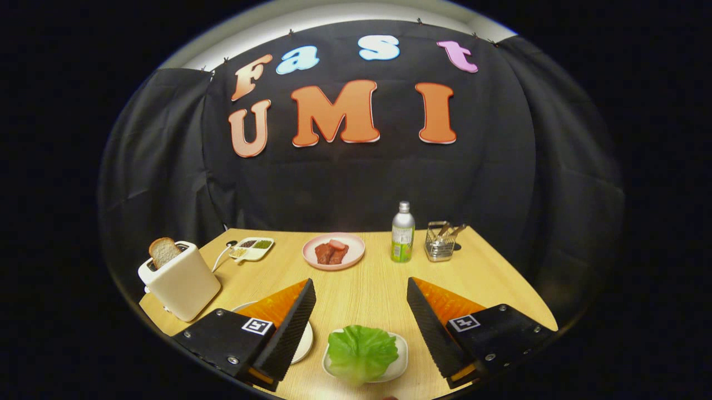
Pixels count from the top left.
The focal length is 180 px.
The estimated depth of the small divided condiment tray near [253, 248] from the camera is 0.560 m.
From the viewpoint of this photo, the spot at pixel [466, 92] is 0.524 m away.
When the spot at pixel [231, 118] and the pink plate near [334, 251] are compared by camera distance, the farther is the spot at pixel [231, 118].
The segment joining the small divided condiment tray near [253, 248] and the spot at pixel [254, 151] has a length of 0.545 m.
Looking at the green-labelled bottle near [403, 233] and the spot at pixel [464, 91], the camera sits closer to the green-labelled bottle near [403, 233].
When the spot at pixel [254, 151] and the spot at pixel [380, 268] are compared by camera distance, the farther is the spot at pixel [254, 151].
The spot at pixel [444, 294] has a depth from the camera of 0.103 m.
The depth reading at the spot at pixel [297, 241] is 0.637 m.
